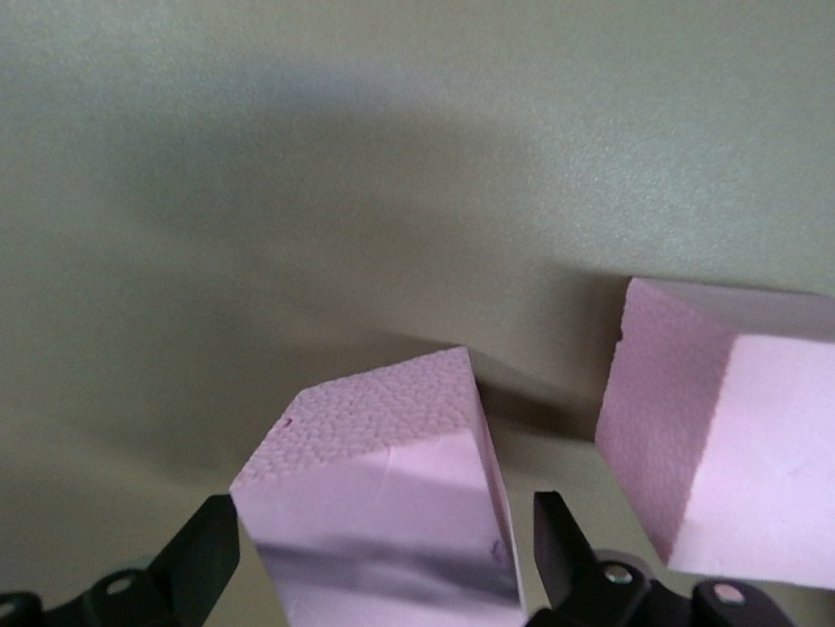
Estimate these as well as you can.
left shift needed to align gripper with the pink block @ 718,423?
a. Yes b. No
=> b
